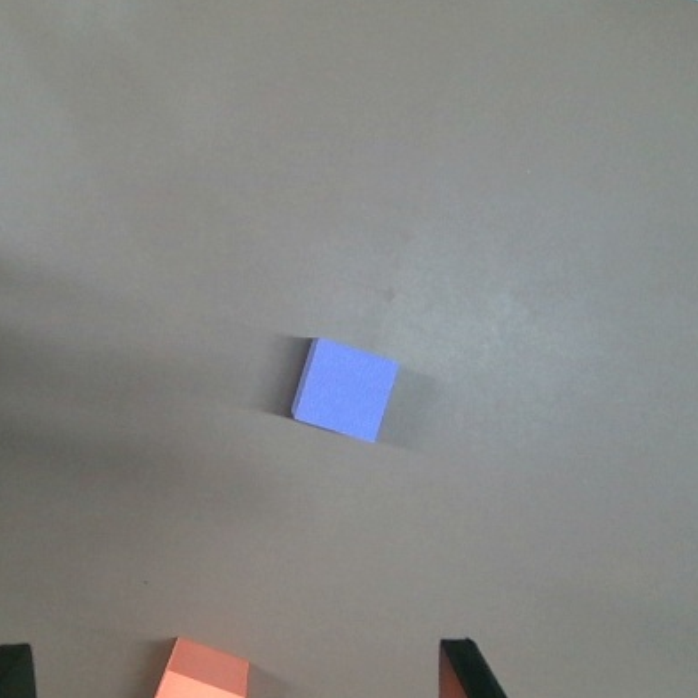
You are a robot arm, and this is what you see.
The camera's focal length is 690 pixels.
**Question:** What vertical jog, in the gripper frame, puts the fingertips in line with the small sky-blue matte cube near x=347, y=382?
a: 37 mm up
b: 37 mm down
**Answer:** a

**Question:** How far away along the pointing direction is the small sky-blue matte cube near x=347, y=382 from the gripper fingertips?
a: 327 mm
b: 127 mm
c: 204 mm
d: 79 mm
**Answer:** a

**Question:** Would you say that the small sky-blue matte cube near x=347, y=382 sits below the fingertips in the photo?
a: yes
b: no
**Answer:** b

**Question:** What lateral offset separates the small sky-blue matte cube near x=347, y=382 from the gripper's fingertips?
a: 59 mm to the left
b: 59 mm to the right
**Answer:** b

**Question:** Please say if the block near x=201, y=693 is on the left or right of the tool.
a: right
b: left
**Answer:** b

